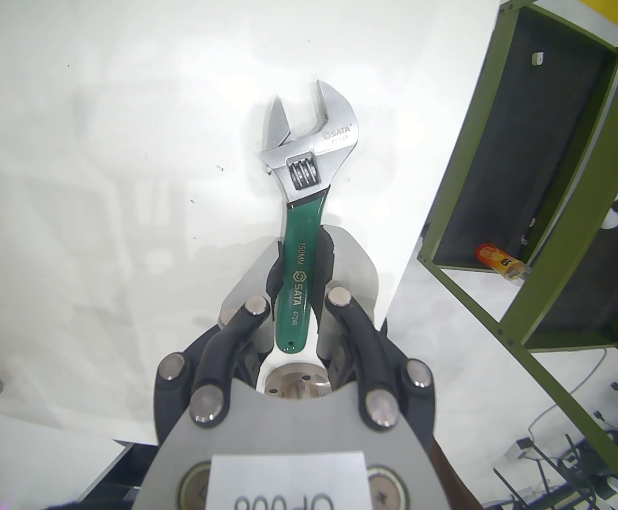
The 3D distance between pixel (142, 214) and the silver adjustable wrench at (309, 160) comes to 8.7 centimetres.
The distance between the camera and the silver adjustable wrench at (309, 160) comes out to 9.8 centimetres.
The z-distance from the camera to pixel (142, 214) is 11.5 centimetres.
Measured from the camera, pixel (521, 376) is 126.3 centimetres away.
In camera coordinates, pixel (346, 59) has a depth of 8.8 centimetres.
